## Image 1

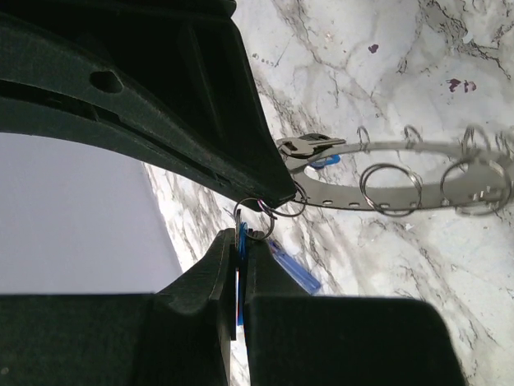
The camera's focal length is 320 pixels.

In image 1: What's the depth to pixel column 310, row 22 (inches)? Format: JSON {"answer_in": 13}
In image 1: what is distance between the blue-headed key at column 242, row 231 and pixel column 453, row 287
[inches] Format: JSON {"answer_in": 10}
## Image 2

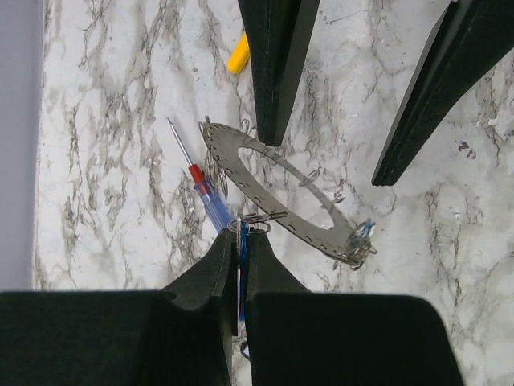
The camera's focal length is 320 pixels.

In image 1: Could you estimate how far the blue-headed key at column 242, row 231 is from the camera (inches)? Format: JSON {"answer_in": 5}
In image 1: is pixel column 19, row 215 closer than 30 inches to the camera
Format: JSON {"answer": true}
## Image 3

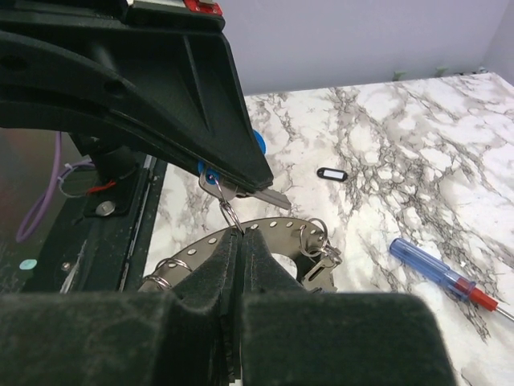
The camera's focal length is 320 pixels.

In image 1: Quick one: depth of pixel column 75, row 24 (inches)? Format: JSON {"answer_in": 4}
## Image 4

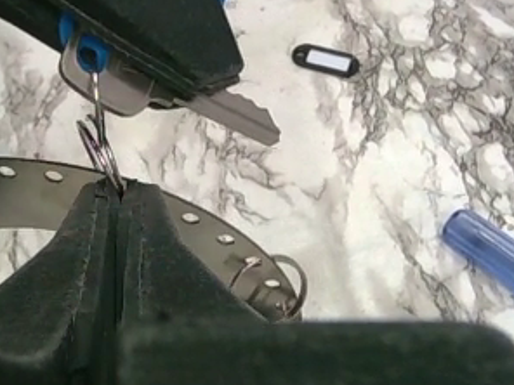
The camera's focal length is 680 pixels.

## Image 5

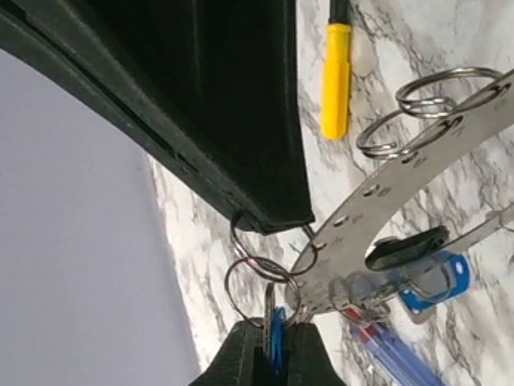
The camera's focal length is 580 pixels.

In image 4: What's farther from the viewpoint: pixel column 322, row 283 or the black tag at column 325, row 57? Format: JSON {"answer": "black tag at column 325, row 57"}
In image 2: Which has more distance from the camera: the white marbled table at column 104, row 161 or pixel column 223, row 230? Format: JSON {"answer": "white marbled table at column 104, row 161"}
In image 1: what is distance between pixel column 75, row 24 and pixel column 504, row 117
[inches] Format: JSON {"answer_in": 11}
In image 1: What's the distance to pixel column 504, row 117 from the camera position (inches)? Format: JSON {"answer_in": 9}
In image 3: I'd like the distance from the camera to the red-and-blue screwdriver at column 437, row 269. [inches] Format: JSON {"answer_in": 14}
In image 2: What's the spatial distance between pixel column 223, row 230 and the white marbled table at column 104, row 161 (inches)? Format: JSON {"answer_in": 16}
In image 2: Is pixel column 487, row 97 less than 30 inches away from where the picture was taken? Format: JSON {"answer": true}
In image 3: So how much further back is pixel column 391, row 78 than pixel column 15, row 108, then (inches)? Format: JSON {"answer_in": 25}
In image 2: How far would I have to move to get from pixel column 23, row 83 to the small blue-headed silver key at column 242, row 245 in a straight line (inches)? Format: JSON {"answer_in": 22}
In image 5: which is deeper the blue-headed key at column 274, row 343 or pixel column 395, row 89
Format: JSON {"answer": "pixel column 395, row 89"}
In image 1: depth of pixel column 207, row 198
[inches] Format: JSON {"answer_in": 22}
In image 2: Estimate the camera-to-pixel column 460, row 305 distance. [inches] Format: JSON {"answer_in": 13}
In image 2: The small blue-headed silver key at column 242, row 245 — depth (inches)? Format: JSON {"answer_in": 5}
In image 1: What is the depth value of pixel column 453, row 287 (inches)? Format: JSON {"answer_in": 12}
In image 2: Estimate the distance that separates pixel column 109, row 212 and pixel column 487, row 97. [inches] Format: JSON {"answer_in": 20}
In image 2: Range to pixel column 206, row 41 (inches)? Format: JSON {"answer_in": 16}
